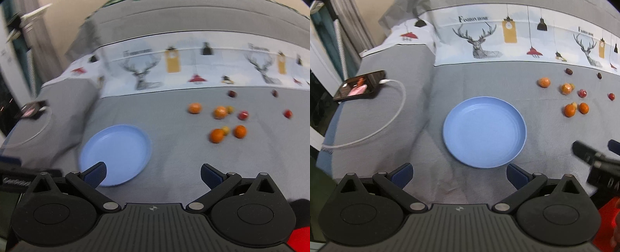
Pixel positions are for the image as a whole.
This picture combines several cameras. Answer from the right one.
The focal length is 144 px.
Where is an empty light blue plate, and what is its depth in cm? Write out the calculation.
Location: (484, 131)
Opposite edges: (442, 132), (526, 132)
Apparent size = 526 − 442 = 84 px
Real size ≈ 20.0 cm
Depth = focal length × real size / apparent size = 144 × 20.0 / 84 = 34.3 cm
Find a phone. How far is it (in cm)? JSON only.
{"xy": [360, 86], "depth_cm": 26.0}
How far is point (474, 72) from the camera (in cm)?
48.5
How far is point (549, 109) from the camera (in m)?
0.36
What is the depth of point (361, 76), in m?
0.28
